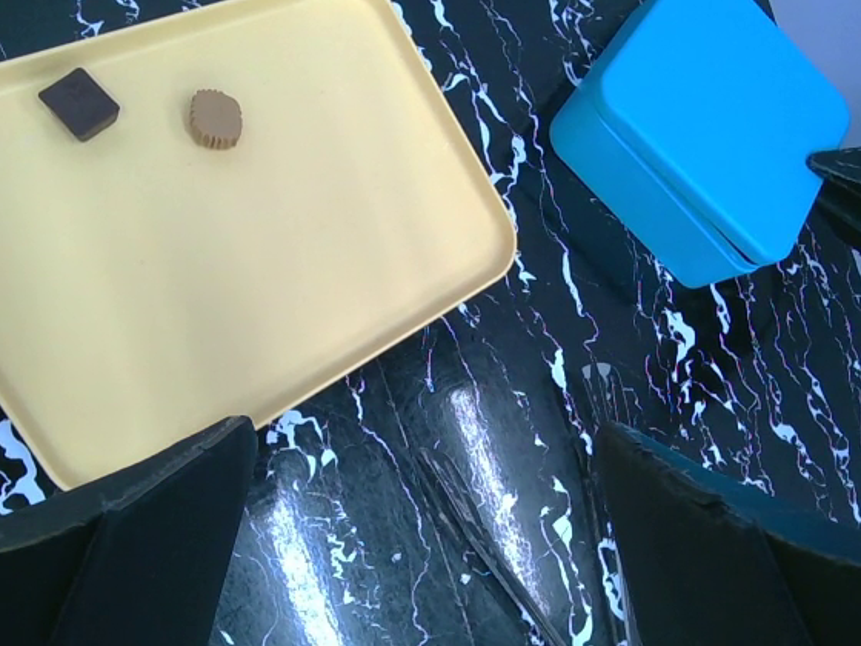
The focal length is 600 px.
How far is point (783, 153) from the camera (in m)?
0.45
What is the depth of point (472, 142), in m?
0.42
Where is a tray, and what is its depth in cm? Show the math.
Location: (145, 286)
Edge pixels: (146, 25), (273, 417)
Size in the image = √((273 - 146)² + (417 - 25)²) = 412 px
True size ≈ 22.8 cm
Distance from the camera = focal length · true size / size in the image = 600 · 22.8 / 412 = 33.2 cm
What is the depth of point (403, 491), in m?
0.37
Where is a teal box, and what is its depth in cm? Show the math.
Location: (692, 126)
Edge pixels: (617, 37), (800, 230)
Size in the image = √((800 - 617)² + (230 - 37)²) = 266 px
True size ≈ 19.7 cm
Distance from the camera = focal length · true size / size in the image = 600 · 19.7 / 266 = 44.4 cm
